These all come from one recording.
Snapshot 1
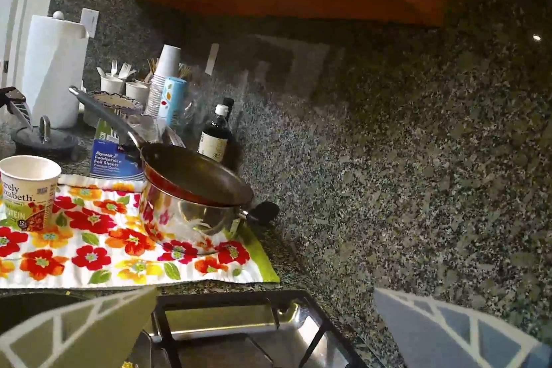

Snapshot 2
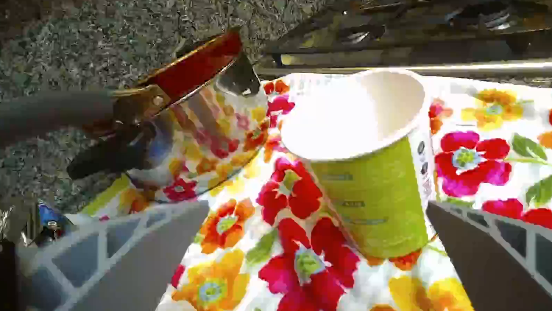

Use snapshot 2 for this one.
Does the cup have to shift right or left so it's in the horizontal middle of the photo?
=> left
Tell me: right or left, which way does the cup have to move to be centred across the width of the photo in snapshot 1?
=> right
